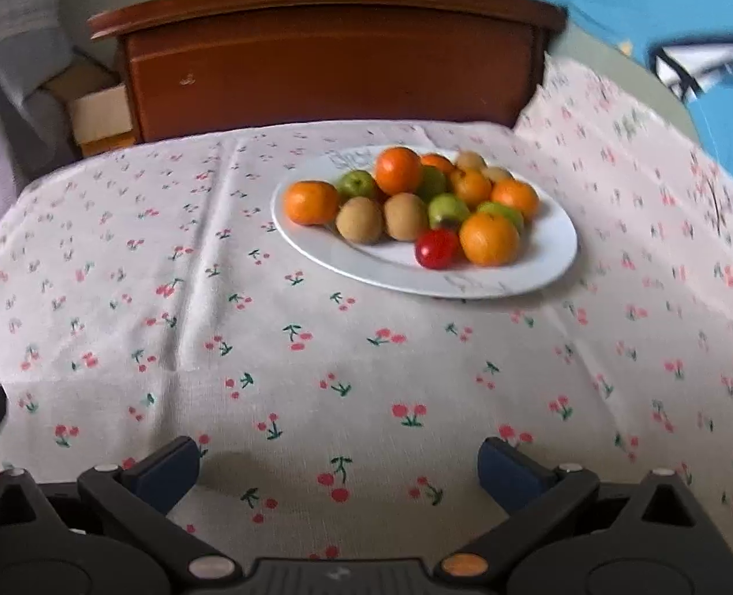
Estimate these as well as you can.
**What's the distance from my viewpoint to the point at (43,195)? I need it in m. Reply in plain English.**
The point at (43,195) appears at a camera distance of 0.339m.

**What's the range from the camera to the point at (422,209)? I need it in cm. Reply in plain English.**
The range from the camera to the point at (422,209) is 24.9cm.

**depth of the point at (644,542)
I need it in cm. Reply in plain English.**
The point at (644,542) has a depth from the camera of 5.1cm.

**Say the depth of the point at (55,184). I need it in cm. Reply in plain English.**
The estimated depth of the point at (55,184) from the camera is 35.7cm.

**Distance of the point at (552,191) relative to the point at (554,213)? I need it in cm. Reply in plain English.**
The distance of the point at (554,213) from the point at (552,191) is about 7.5cm.

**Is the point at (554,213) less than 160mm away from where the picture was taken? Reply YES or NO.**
NO

